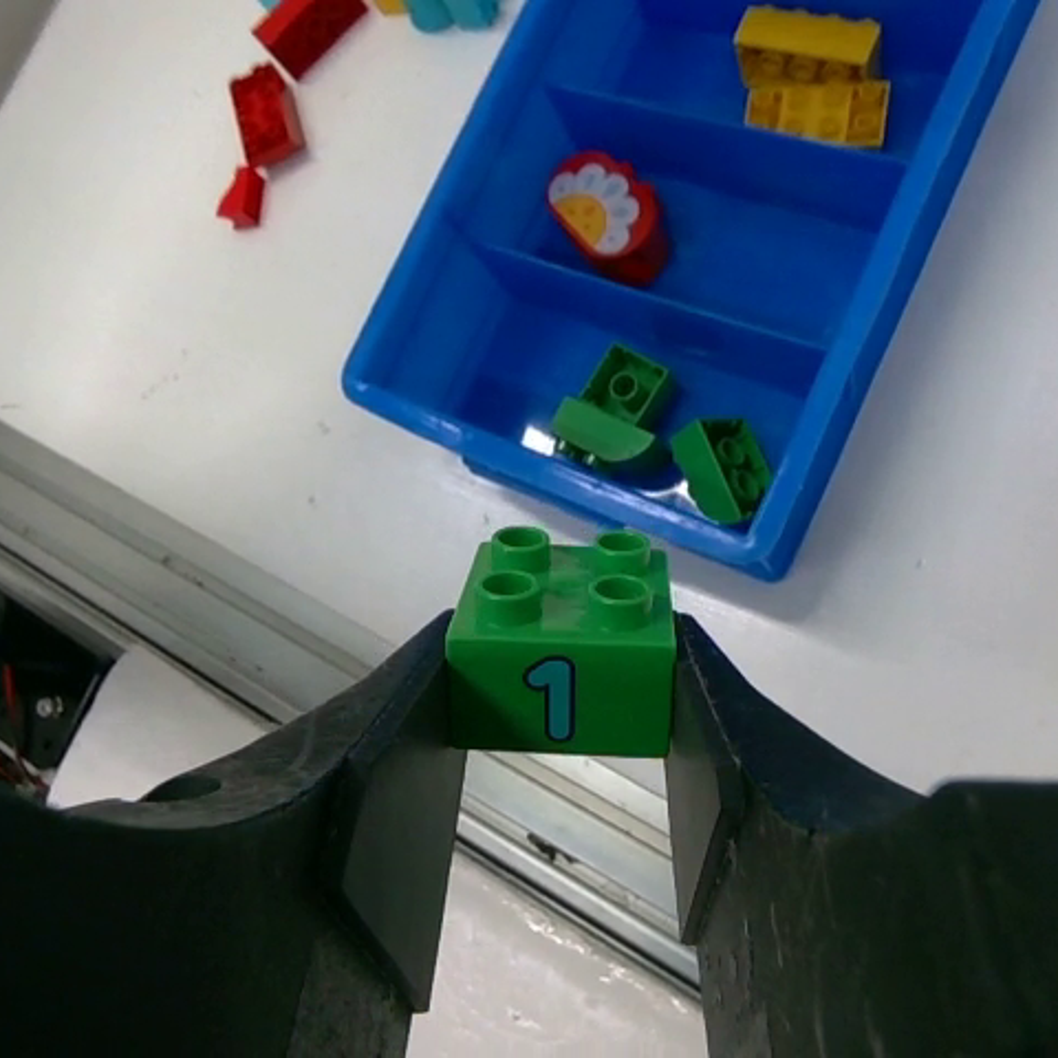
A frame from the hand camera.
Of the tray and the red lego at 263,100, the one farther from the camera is the red lego.
